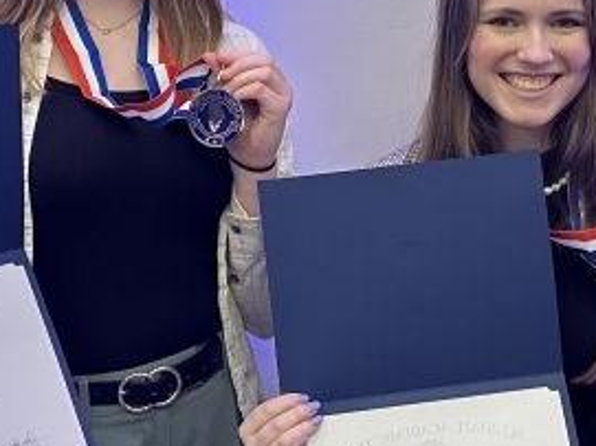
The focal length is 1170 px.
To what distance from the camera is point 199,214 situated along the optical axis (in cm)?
147

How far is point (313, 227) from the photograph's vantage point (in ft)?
3.99

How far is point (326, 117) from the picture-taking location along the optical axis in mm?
2075

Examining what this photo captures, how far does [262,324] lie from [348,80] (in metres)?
0.64

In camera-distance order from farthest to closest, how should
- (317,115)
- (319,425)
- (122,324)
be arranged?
(317,115), (122,324), (319,425)

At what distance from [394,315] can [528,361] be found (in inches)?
5.8

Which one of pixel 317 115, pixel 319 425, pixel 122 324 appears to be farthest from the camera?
pixel 317 115

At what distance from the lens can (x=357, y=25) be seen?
6.69 feet

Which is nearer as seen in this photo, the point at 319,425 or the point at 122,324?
the point at 319,425

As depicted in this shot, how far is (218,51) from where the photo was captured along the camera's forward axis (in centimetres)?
146

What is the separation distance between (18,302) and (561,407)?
0.59 meters

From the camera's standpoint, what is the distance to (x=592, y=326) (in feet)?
4.58

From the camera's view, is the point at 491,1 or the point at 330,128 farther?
the point at 330,128

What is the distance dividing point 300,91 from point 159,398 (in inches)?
31.3

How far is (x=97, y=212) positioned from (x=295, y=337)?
0.33 m

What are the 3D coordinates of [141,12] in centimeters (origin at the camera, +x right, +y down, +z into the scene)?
(-21, -28, 155)

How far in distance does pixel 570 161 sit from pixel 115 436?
0.65 m

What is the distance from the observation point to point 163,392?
1.44 m

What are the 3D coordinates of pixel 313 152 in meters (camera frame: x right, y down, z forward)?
(0.03, -0.13, 2.09)

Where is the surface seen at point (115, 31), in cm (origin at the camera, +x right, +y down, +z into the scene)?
(-24, -25, 153)

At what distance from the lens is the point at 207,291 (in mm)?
1496

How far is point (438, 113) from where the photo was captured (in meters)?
1.50
